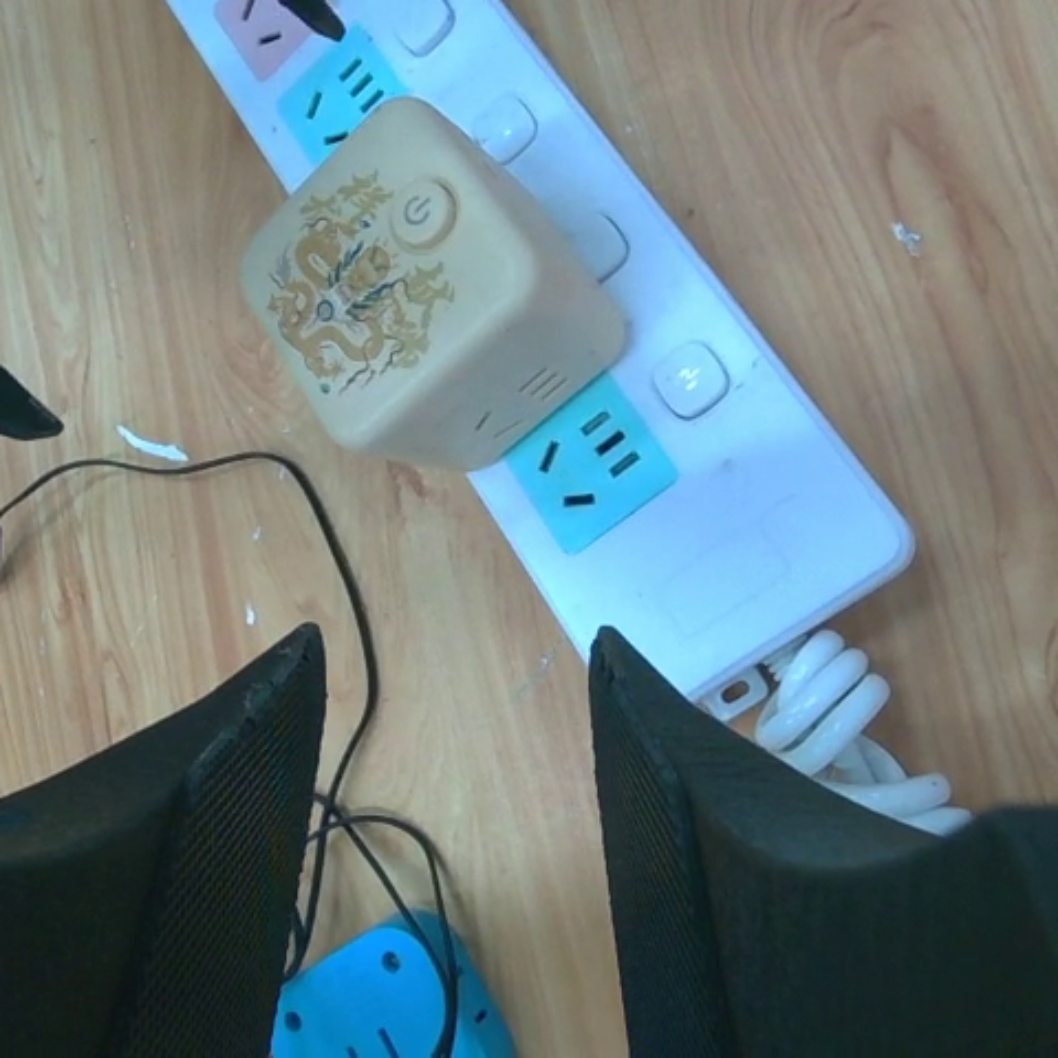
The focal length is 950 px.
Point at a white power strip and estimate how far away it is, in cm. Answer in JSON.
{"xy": [772, 534], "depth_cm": 21.3}
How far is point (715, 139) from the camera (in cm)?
25.2
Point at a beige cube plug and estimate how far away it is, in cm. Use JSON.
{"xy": [428, 298], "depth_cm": 18.3}
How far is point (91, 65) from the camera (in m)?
0.346
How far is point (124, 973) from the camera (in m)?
0.069
